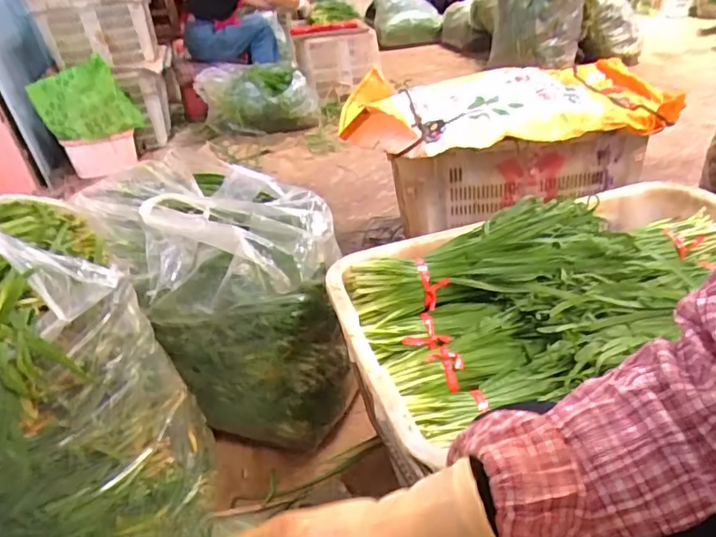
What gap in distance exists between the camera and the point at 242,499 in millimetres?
934

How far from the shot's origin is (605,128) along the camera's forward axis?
1206 millimetres

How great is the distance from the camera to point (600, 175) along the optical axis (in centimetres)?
129.2

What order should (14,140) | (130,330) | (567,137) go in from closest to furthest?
(130,330) < (567,137) < (14,140)

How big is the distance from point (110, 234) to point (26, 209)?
9.70 inches

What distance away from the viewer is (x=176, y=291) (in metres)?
0.876

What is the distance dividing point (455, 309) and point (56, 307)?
1.622ft

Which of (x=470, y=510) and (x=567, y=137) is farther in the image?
(x=567, y=137)

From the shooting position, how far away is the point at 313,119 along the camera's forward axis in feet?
8.543

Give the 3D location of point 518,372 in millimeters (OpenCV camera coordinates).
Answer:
(209, 135, 692)

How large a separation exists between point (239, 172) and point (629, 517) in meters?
0.947

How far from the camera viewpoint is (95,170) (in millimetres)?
2385

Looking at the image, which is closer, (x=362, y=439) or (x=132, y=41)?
(x=362, y=439)

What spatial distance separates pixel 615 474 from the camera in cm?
30.5

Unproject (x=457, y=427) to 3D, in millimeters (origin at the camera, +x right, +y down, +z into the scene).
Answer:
(118, 189, 638)

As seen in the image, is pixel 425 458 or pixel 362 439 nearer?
pixel 425 458

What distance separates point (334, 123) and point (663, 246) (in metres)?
1.938

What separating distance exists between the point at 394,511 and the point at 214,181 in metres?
0.911

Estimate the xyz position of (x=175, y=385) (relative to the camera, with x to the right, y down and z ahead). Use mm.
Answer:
(-270, 177, 847)

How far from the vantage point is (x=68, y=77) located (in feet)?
7.097

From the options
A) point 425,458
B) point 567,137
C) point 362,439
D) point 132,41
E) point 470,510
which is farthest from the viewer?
point 132,41

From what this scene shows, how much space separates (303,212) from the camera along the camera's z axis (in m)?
0.993

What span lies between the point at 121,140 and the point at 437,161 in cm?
156.1
